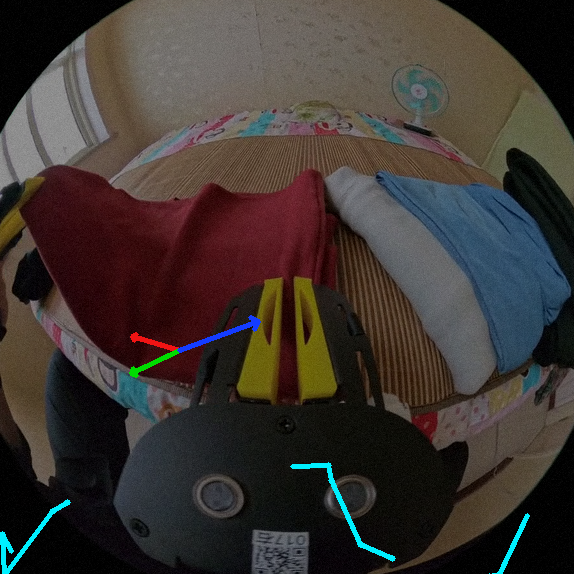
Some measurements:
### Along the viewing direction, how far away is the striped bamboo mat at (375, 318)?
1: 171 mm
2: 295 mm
1

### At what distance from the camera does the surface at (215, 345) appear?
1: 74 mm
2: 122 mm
1

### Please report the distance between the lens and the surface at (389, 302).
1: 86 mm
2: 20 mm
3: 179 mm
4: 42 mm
3

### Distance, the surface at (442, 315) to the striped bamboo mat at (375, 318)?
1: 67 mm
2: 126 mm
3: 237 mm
1

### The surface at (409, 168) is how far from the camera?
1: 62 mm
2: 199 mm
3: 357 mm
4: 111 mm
3

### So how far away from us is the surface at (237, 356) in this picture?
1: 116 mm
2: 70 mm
2

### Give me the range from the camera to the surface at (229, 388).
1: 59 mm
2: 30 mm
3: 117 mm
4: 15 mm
1

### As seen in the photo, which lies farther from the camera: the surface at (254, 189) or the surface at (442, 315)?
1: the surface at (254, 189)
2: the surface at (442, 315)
1

